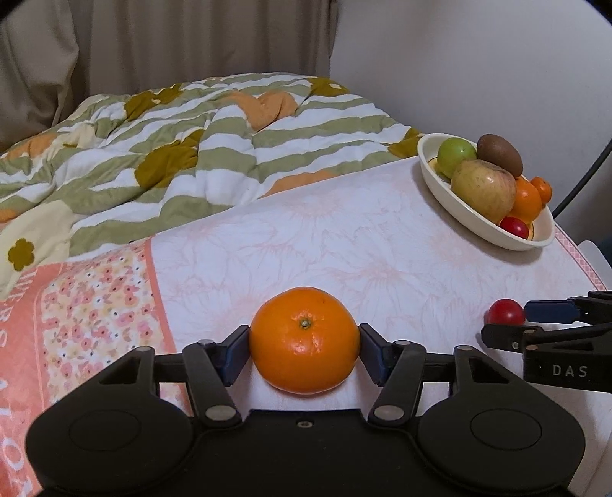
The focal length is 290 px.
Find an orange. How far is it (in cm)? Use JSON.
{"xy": [304, 340], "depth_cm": 12.5}
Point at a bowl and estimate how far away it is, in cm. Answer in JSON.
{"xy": [451, 203], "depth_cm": 23.9}
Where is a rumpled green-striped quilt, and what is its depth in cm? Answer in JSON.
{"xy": [184, 153], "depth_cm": 53.1}
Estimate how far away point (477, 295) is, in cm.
20.8
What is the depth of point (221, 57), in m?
0.968
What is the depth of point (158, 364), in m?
0.092
